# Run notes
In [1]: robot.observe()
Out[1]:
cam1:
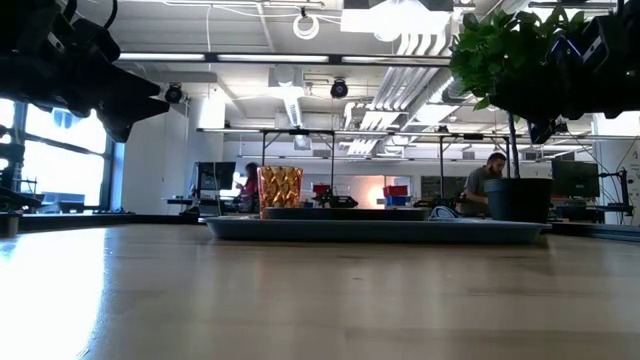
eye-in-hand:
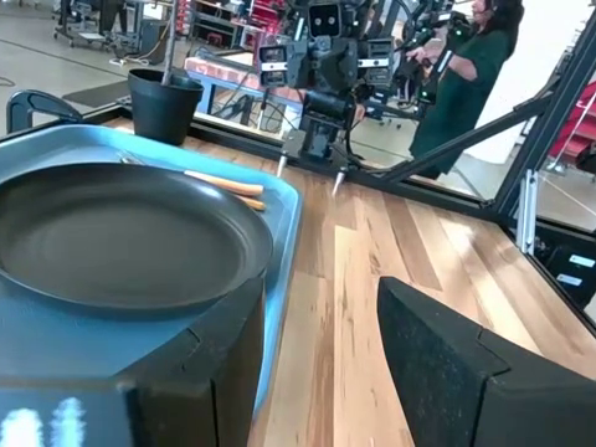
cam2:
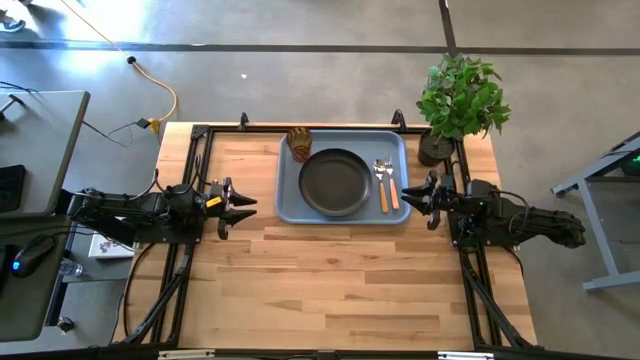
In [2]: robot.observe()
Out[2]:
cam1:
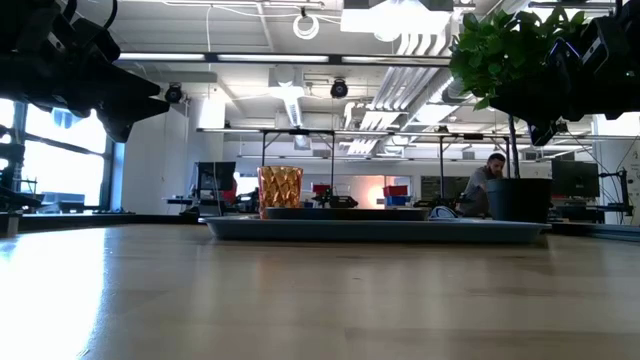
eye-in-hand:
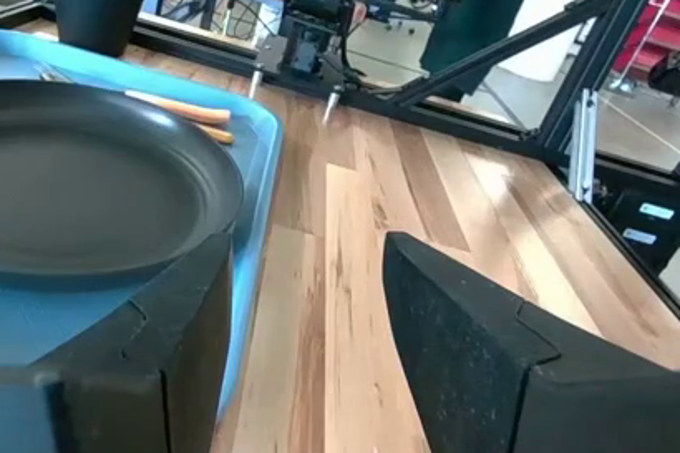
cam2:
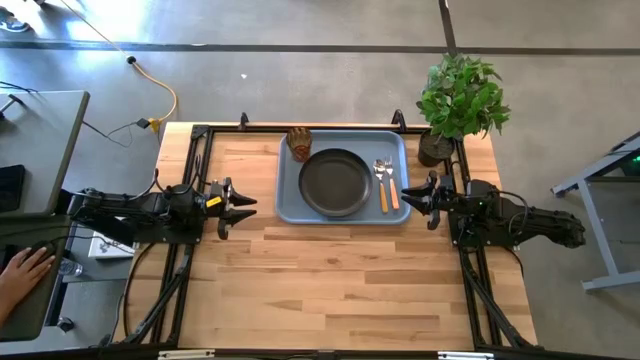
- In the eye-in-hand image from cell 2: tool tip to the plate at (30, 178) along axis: 27 cm
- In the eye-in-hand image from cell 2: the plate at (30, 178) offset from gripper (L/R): left by 18 cm
